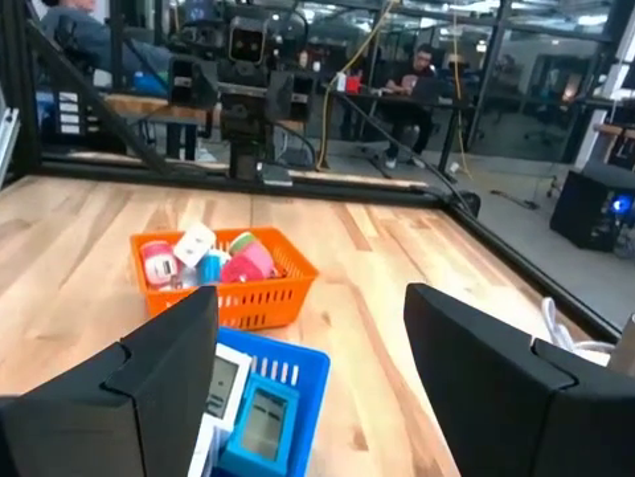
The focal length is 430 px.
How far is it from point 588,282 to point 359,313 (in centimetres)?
257.4

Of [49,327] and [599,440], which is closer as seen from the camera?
[599,440]

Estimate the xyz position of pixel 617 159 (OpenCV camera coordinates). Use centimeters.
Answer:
(222.3, -58.8, 338.6)

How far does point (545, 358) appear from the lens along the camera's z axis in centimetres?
7.0

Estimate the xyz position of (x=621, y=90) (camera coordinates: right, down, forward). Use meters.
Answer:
(2.441, -1.192, 3.665)

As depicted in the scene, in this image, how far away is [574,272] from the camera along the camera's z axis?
267.3 cm

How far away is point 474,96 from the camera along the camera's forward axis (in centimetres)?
431.6

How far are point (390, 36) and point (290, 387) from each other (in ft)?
13.651

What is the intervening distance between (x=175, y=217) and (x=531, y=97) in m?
4.604

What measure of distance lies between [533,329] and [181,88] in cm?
49.0

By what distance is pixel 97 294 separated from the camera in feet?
1.320

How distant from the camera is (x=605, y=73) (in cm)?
409.1

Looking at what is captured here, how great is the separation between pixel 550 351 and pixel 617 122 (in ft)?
13.590

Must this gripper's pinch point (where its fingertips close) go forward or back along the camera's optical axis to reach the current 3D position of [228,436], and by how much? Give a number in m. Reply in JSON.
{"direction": "forward", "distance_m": 0.129}

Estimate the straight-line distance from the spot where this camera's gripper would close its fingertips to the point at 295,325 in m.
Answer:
0.309

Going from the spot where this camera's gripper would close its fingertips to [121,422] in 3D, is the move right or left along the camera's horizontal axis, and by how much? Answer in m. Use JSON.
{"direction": "left", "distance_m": 0.027}

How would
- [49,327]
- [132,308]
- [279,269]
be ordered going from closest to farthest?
1. [49,327]
2. [132,308]
3. [279,269]

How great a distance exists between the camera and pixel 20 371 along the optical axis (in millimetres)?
300

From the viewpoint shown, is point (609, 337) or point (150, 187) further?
point (150, 187)

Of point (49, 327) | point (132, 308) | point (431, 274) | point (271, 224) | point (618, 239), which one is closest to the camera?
point (49, 327)

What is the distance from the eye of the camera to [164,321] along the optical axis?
0.082 meters

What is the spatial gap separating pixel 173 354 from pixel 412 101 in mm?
4167

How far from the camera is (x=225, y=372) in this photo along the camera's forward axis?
0.274m

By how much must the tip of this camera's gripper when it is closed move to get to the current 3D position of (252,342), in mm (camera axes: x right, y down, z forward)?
(-46, 52, 179)

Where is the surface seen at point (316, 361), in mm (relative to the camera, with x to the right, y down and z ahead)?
(-1, 79, 280)

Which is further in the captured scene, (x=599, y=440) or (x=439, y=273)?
(x=439, y=273)

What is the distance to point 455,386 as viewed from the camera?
85 mm
